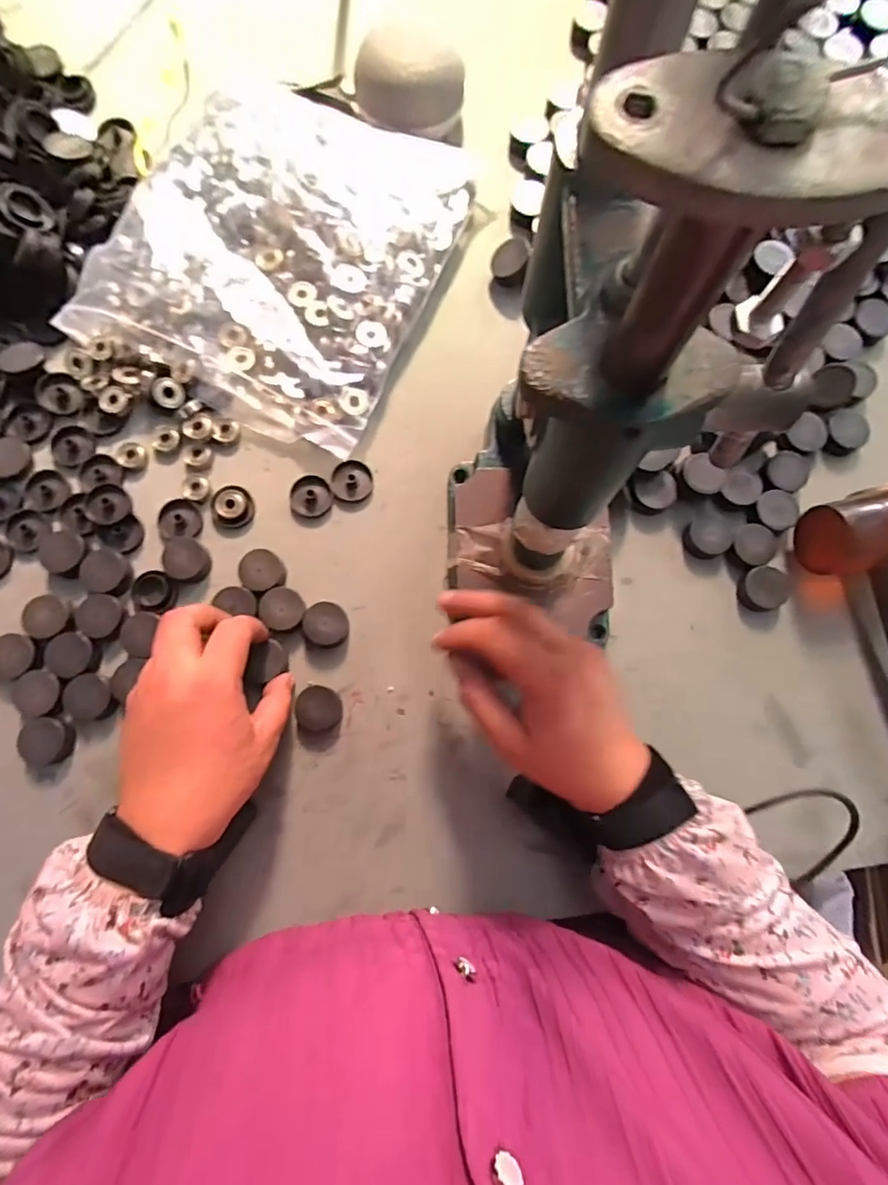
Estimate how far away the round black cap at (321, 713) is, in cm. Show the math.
Edge pixels: (316, 684), (316, 736)
True size ≈ 3.8 cm
Size in pixels = 736 − 684 = 52 px
Focal length ≈ 510 px
Depth = focal length × true size / size in pixels = 510 × 3.8 / 52 = 37.3 cm
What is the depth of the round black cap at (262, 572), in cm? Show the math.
Edge pixels: (237, 572), (286, 572)
True size ≈ 3.7 cm
Size in pixels = 286 − 237 = 49 px
Depth = focal length × true size / size in pixels = 510 × 3.7 / 49 = 38.5 cm
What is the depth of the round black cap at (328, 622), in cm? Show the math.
Edge pixels: (301, 626), (349, 626)
True size ≈ 3.6 cm
Size in pixels = 349 − 301 = 48 px
Depth = focal length × true size / size in pixels = 510 × 3.6 / 48 = 38.2 cm
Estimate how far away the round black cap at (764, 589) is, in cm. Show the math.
Edge pixels: (736, 589), (791, 589)
True size ≈ 4.2 cm
Size in pixels = 791 − 736 = 55 px
Depth = focal length × true size / size in pixels = 510 × 4.2 / 55 = 38.9 cm
